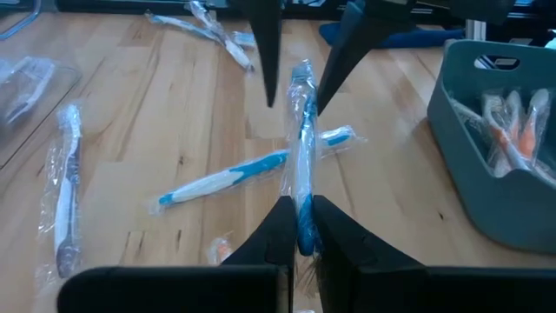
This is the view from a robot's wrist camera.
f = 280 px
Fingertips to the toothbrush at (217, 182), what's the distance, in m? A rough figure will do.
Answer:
Around 0.14 meters, I'd say.
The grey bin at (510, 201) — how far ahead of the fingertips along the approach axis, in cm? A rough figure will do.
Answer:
Estimated 8 centimeters.
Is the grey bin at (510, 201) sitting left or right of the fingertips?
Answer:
Should be right.
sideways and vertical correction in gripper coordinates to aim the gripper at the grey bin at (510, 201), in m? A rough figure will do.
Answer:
The sideways and vertical offset from the gripper's axis to the grey bin at (510, 201) is 0.15 meters right and 0.04 meters down.
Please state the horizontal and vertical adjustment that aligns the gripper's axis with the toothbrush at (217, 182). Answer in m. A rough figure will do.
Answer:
It's 0.06 meters left and 0.04 meters down in the gripper's frame.
